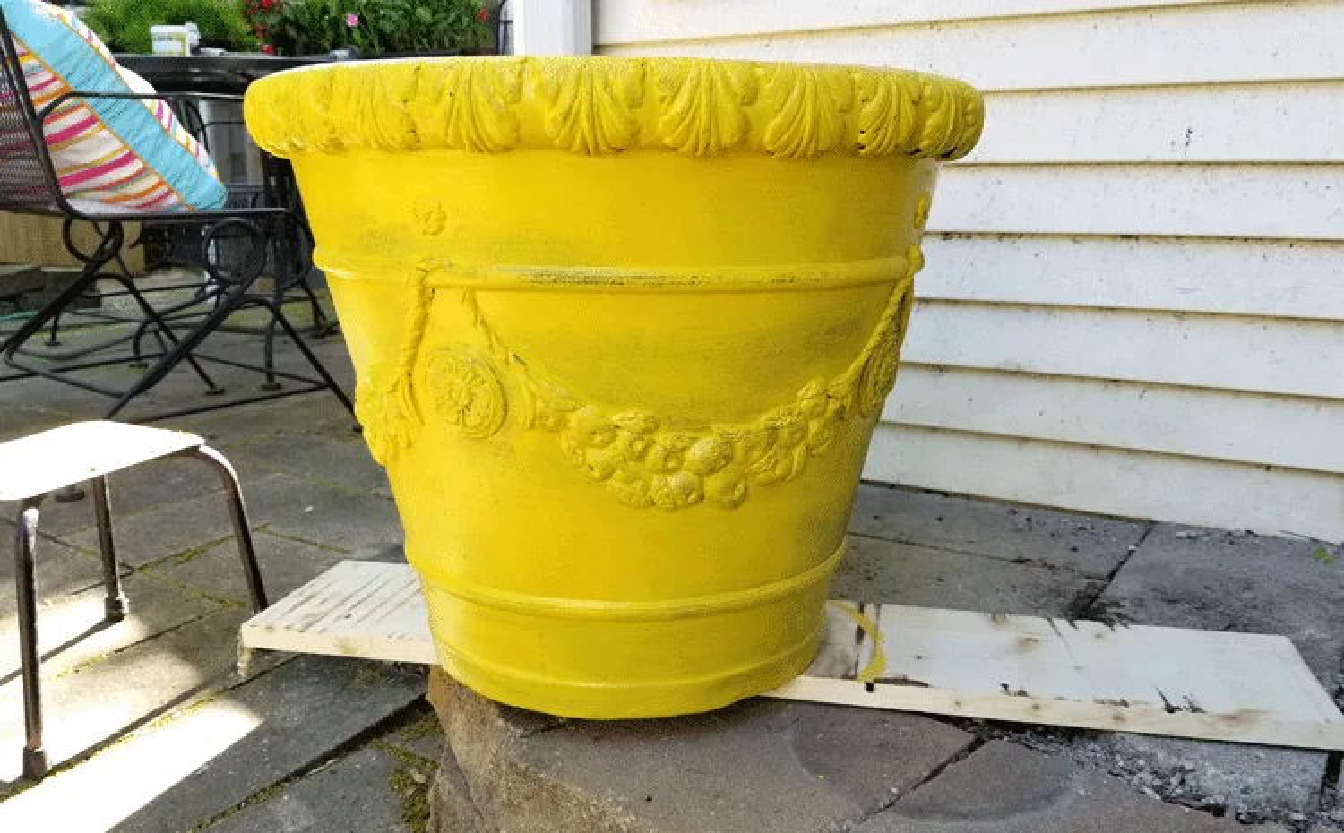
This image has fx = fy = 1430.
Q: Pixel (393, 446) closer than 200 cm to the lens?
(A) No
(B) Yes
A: B
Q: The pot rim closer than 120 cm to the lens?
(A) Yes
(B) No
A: A
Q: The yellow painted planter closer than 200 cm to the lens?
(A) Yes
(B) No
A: A
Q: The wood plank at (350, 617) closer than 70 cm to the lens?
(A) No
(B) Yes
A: A
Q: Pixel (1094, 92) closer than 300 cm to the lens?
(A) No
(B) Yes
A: B
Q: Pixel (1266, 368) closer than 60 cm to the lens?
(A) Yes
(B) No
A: B
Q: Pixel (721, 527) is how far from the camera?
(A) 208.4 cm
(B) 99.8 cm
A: B
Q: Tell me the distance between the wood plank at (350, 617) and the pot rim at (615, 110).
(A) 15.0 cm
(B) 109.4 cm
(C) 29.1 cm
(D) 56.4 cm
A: D
